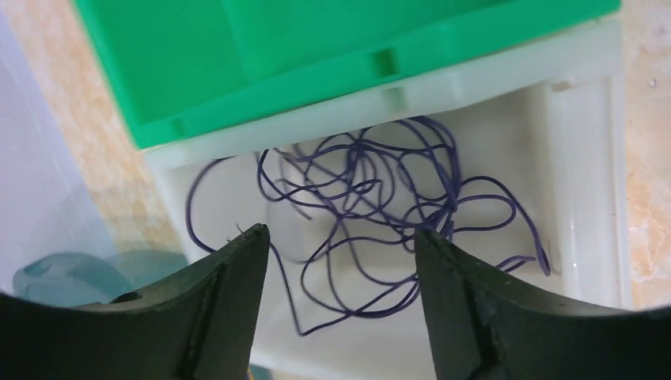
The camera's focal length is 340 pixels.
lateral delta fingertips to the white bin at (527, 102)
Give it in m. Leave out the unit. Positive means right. +0.079
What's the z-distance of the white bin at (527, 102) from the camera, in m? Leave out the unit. 0.143
